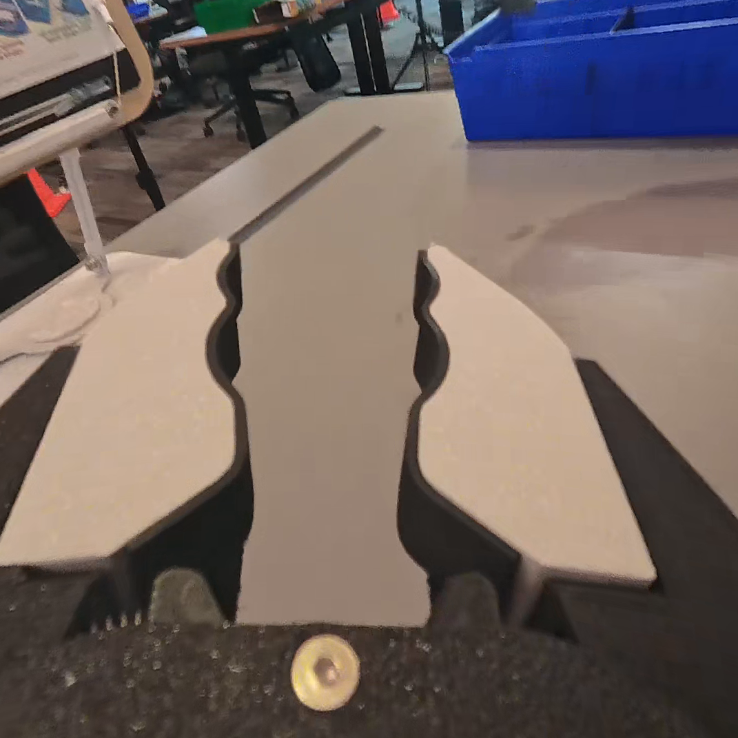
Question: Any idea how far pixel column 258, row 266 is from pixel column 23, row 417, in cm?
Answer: 43 cm

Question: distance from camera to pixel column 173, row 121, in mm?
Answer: 4063 mm

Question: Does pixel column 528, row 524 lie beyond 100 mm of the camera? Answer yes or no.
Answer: no

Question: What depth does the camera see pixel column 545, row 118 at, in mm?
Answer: 549 mm

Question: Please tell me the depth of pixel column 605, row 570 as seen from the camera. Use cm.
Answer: 7 cm

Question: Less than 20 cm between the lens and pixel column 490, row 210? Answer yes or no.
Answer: no

